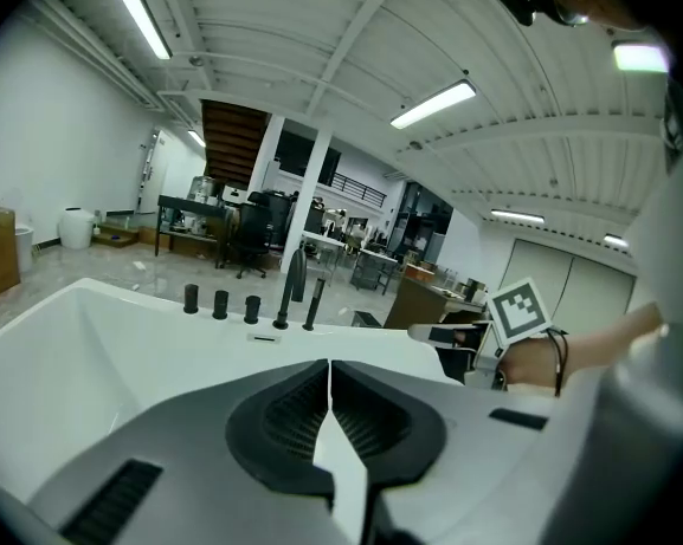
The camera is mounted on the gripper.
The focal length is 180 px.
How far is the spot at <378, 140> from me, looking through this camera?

Around 3.00 meters.

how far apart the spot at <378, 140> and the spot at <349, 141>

Around 0.57 meters.

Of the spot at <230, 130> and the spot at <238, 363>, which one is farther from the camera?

The spot at <230, 130>.

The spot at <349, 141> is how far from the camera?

Around 2.93 meters.

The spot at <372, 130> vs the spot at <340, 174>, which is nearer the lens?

The spot at <372, 130>.

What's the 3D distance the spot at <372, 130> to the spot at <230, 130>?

Around 2.81 meters.

